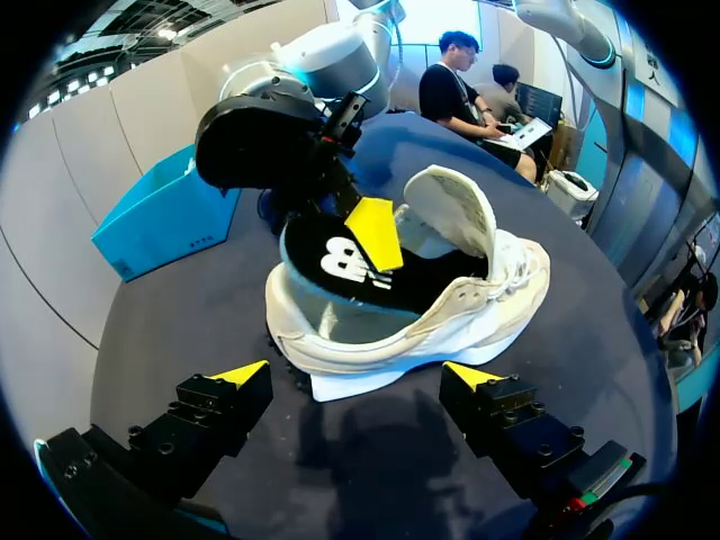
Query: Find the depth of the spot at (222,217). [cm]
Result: 36.4 cm
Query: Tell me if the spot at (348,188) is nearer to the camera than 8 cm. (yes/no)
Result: no
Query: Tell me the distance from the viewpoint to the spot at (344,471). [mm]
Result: 148 mm
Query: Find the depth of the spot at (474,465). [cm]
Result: 13.6 cm
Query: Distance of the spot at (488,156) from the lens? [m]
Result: 0.493 m
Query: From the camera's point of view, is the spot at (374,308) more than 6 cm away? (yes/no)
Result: yes
